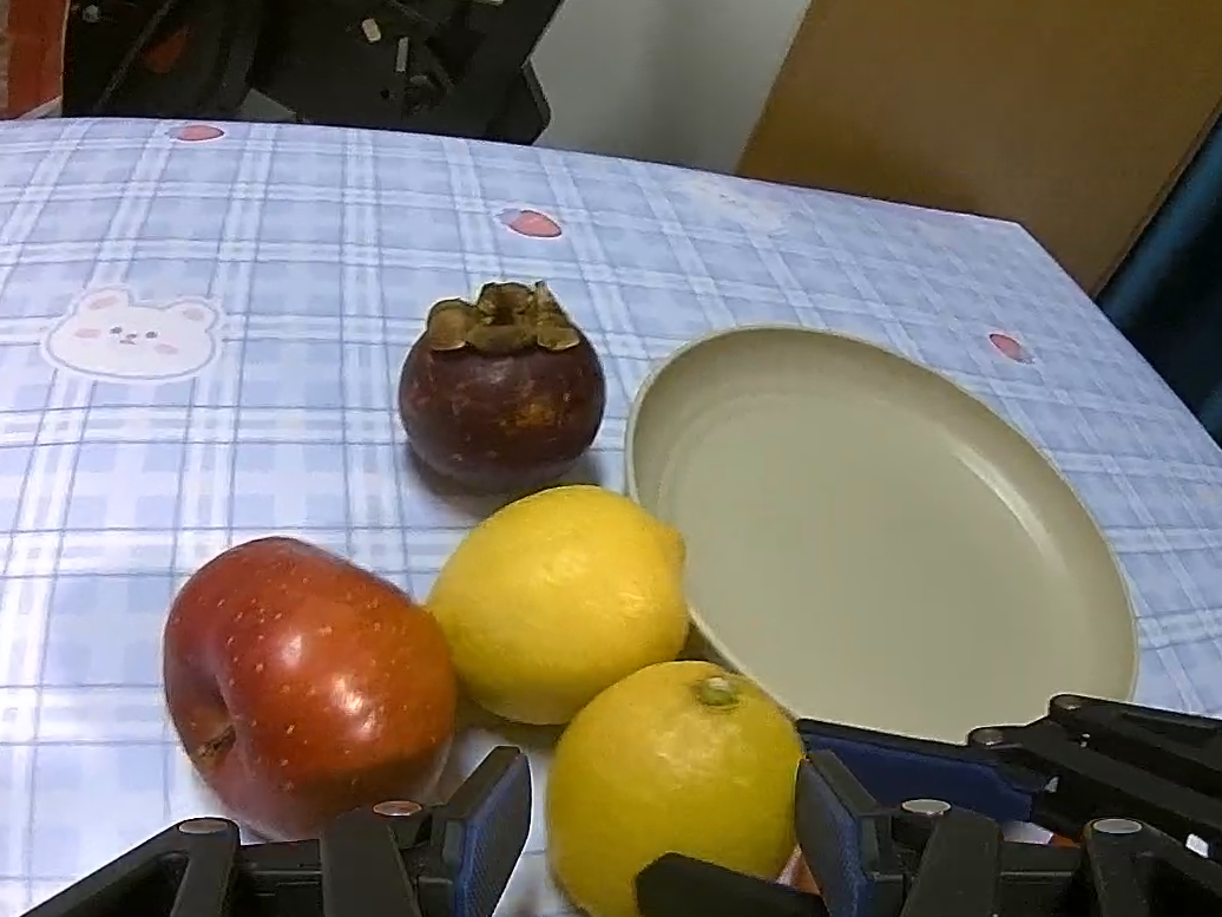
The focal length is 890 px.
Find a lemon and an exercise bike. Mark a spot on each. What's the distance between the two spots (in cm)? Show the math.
Lemon: pixel (677, 761), depth ≈ 15.8 cm
Exercise bike: pixel (186, 20), depth ≈ 84.6 cm
Difference in the image plane ≈ 94.5 cm
Depth difference = 84.6 − 15.8 = 68.8 cm
Distance = √(difference in the image plane² + depth difference²) = √(94.5² + 68.8²) = 116.9 cm
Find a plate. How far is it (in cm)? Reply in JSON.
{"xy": [894, 564], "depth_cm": 30.0}
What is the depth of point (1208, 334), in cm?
59.8
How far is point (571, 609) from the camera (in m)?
0.192
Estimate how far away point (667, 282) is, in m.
0.375
